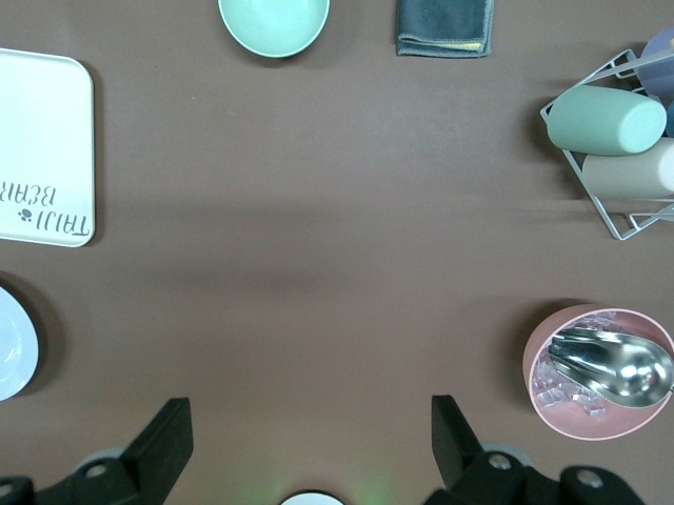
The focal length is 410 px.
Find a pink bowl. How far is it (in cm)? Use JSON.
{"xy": [567, 418], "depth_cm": 59.7}
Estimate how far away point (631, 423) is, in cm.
57.0
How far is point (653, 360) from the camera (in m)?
0.540
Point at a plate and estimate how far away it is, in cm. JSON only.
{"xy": [45, 88], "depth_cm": 56.1}
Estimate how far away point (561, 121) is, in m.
0.487
